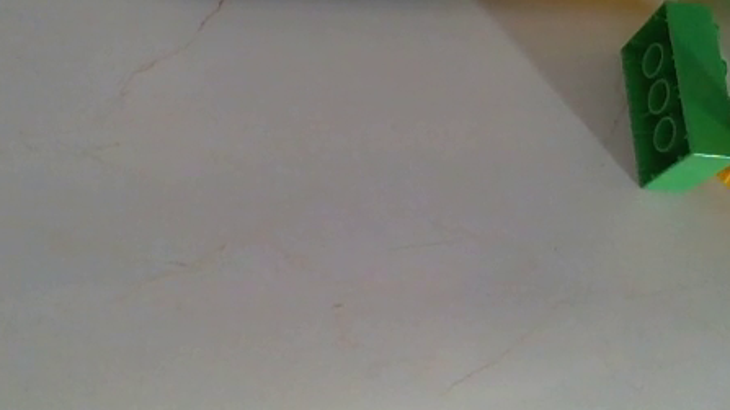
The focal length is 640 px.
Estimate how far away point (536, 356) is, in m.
0.217
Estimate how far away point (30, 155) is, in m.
0.209
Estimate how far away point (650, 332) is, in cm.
22.7
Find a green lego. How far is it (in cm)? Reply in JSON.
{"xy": [681, 106], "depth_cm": 22.4}
